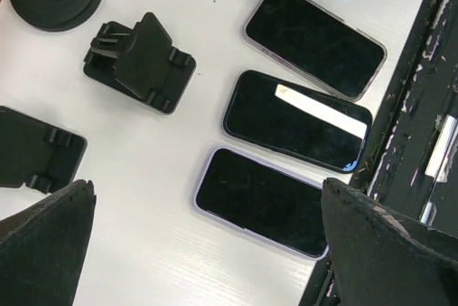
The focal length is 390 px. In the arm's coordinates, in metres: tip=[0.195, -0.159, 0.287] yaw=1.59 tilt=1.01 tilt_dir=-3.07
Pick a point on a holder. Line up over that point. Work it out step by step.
Holder: at (134, 61)
Where the gripper would land: (230, 185)
Gap right in the picture: about -0.083 m
Gap up in the picture: about 0.112 m
Picture right, in the arm's axes = (cos(yaw), sin(yaw)) = (cos(1.59), sin(1.59)) = (-0.019, 1.000)
Picture up, in the arm's axes = (-sin(yaw), cos(yaw)) = (-1.000, -0.019)
Move = gap right * picture right + gap up * picture up = -0.083 * (-0.019, 1.000) + 0.112 * (-1.000, -0.019) = (-0.110, -0.085) m
New position = tip + move = (0.195, -0.159) + (-0.110, -0.085) = (0.085, -0.244) m
Length of the move = sqrt((-0.110)^2 + (-0.085)^2) = 0.139 m
Lined up before the move (within 0.02 m)? 0.139 >= 0.02, so no
